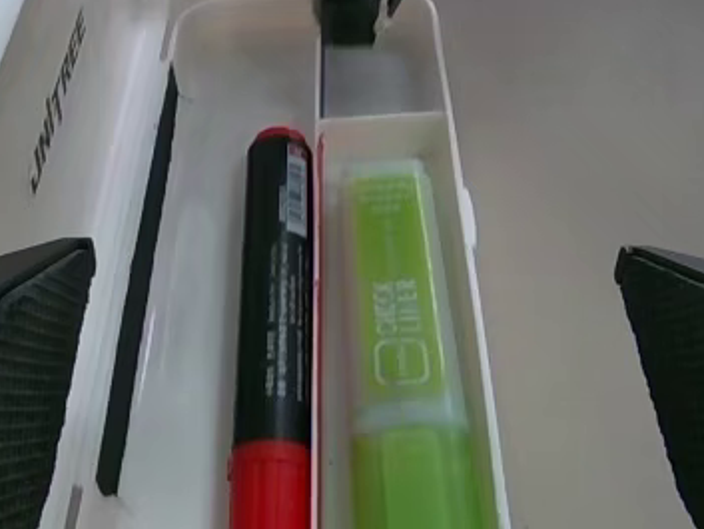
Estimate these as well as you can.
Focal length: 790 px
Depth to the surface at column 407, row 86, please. 9.6 inches.
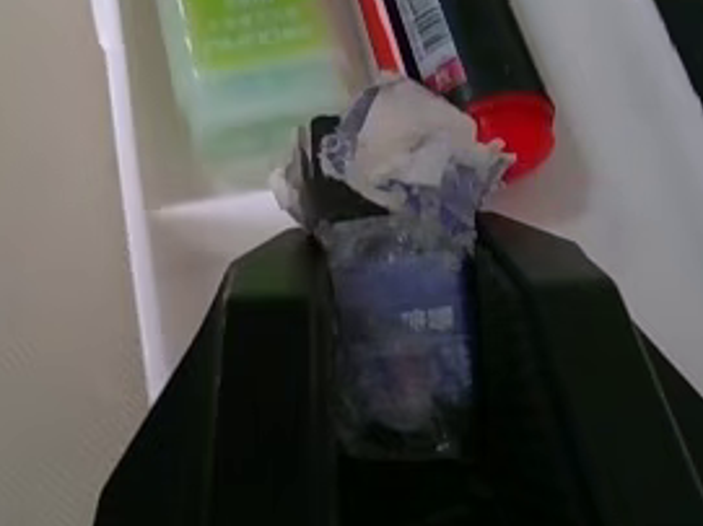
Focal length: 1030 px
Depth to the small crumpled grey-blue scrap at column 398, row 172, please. 3.6 inches.
